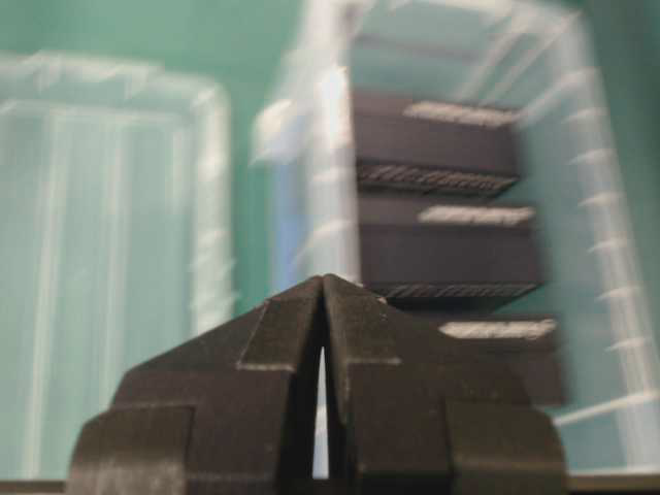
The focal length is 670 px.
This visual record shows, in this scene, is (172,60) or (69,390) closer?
(69,390)

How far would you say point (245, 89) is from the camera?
0.558 metres

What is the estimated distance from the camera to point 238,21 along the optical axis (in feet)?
1.905

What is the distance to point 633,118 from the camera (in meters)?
0.638

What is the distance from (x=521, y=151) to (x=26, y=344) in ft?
1.170

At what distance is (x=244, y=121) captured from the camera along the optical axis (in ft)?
1.795

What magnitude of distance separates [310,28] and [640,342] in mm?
265

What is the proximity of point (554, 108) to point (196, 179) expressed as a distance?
26.1 centimetres

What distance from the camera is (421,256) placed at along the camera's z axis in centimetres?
41.0

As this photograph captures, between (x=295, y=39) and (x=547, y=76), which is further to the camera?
(x=295, y=39)

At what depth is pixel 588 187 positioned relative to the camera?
419mm

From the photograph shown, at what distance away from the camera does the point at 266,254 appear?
1.673 feet

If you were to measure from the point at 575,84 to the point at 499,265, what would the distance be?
0.434 feet

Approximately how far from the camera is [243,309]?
0.488 metres

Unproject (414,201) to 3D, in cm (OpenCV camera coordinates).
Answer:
(5.5, -3.5, 42.1)

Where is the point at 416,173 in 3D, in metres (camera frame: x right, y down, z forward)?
(0.060, -0.055, 0.445)

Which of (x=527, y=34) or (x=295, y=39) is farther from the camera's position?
(x=295, y=39)

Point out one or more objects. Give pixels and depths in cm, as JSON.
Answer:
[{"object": "lid", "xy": [104, 259], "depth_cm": 46.8}, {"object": "box", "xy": [464, 206], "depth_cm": 43.3}]
